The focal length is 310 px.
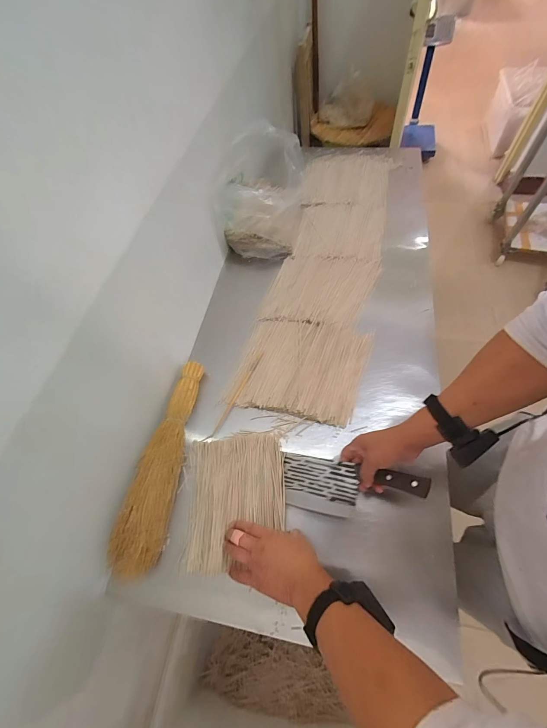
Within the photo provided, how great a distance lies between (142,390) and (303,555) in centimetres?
45.4

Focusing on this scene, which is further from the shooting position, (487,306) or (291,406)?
(487,306)

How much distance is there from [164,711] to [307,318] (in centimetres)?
112.3

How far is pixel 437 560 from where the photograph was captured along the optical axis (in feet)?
2.64

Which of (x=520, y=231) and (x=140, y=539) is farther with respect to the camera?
(x=520, y=231)

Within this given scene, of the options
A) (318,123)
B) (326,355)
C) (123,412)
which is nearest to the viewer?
(123,412)

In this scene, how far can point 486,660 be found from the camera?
0.63 meters

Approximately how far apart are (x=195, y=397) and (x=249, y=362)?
0.15 meters

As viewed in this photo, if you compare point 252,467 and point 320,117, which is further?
point 320,117

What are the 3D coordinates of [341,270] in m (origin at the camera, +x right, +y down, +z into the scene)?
(0.194, -0.266, 0.871)

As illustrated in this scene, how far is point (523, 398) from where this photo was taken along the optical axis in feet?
1.29

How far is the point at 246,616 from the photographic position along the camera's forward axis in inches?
20.64

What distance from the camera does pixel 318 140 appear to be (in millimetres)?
1743

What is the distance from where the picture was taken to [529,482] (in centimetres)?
42.6

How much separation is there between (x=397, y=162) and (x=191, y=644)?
1.79 m

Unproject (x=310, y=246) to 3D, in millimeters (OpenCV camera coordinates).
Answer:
(113, -356, 926)

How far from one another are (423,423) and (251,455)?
32.4 cm

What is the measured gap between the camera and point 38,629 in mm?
460

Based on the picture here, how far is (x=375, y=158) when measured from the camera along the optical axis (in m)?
1.12

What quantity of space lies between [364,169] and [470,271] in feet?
3.93

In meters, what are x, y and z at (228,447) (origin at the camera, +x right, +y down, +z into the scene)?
(-0.091, 0.171, 0.628)

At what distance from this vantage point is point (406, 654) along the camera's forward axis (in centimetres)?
30.3

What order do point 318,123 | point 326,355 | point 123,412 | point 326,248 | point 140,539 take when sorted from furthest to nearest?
point 318,123
point 326,248
point 326,355
point 123,412
point 140,539
